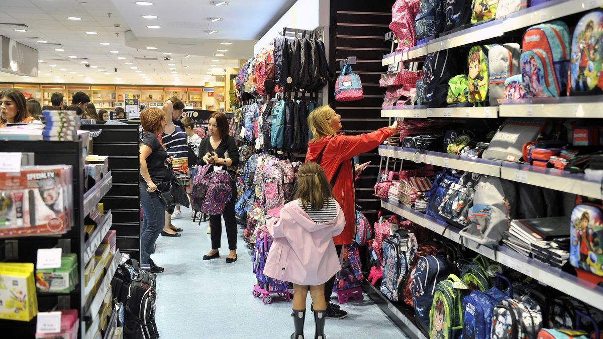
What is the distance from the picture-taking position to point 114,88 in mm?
27203

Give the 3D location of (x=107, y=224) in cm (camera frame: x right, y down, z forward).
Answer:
(-99, 28, 256)

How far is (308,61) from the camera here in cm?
472

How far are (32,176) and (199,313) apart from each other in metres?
2.85

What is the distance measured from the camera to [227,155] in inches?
233

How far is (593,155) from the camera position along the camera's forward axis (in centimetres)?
200

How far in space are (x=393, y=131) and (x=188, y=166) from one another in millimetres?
4106

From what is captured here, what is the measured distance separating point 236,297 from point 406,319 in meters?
1.74

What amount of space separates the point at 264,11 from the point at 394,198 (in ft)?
14.1

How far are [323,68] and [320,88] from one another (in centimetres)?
23

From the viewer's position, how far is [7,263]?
1818 mm

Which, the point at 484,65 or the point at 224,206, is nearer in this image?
the point at 484,65

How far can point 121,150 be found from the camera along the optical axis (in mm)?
4133

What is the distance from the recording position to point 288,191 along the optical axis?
4969mm

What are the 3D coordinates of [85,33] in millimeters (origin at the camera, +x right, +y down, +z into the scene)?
(-5075, -3202, 11727)

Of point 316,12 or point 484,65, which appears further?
point 316,12

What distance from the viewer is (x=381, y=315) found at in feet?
14.0

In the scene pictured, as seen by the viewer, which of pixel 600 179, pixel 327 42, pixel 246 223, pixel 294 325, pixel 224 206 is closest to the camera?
pixel 600 179

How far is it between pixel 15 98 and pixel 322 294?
119 inches

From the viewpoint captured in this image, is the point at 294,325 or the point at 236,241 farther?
the point at 236,241

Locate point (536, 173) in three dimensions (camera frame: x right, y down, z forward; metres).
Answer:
(1.09, 0.02, 2.31)

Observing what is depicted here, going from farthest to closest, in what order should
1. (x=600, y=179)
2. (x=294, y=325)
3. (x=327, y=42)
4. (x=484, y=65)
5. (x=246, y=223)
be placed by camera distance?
(x=246, y=223), (x=327, y=42), (x=294, y=325), (x=484, y=65), (x=600, y=179)

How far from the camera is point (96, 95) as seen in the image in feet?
89.1
